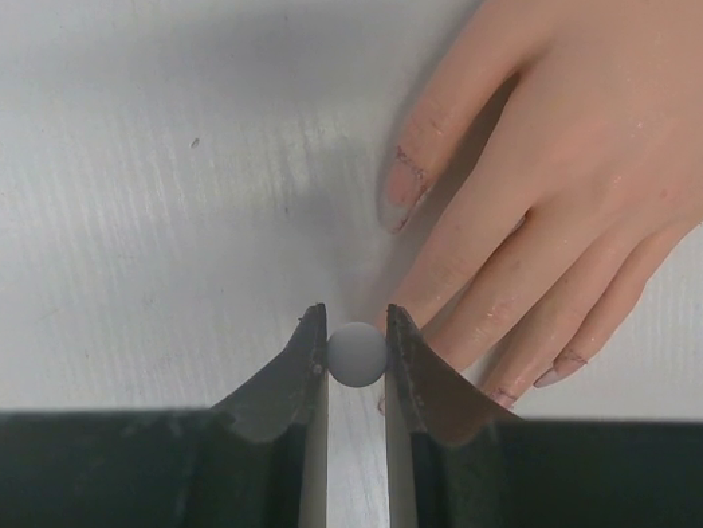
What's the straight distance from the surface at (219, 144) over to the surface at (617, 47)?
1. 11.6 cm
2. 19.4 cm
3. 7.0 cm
1
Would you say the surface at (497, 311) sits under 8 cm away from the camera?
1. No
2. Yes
1
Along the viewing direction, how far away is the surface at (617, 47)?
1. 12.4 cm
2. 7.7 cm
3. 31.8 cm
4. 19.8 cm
1
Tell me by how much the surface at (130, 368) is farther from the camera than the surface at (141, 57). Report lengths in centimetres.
2.5 cm.
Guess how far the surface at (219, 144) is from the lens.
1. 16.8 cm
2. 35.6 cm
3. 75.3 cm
1
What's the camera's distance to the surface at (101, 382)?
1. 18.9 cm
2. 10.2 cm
1
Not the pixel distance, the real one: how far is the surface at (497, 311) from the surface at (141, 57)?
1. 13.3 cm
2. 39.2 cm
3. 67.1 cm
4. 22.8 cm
1
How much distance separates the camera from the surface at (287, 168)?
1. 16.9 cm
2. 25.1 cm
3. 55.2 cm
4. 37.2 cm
1
